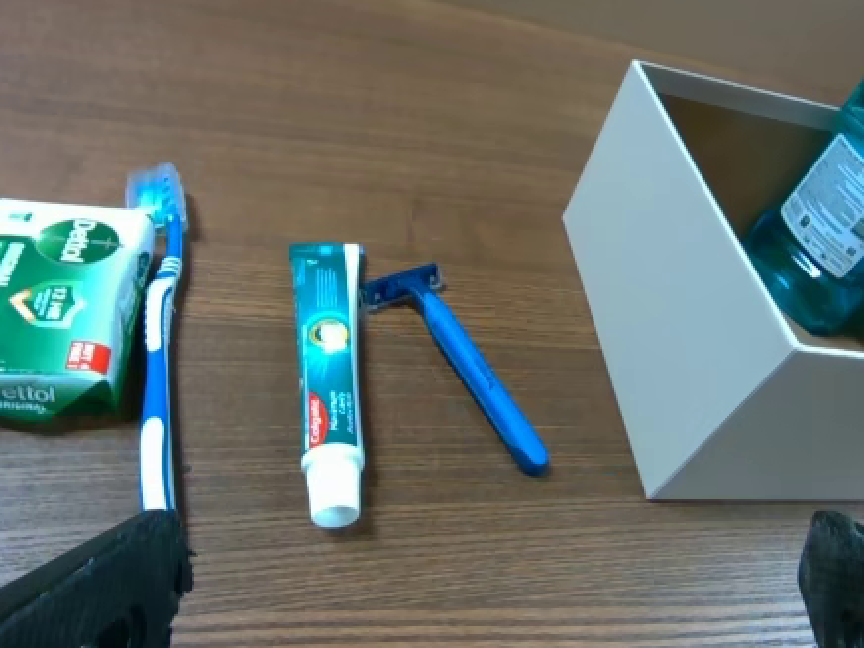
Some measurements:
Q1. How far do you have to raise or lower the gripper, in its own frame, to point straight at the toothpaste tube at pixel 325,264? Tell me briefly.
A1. It's 1.4 in down.

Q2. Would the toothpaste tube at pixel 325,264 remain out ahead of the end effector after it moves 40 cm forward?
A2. No

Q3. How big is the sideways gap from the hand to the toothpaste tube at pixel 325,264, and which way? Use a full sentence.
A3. The sideways correction needed to align the end effector with the toothpaste tube at pixel 325,264 is 3.0 in to the left.

